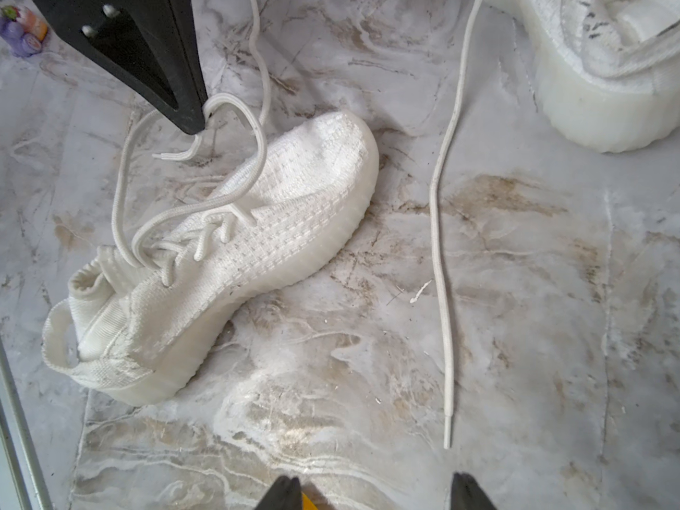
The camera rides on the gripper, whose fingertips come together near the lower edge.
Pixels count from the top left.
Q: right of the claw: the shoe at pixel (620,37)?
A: Yes.
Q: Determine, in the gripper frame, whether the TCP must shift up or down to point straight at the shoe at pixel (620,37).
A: It's up.
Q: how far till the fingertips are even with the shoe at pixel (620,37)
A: 120 millimeters along the approach axis.
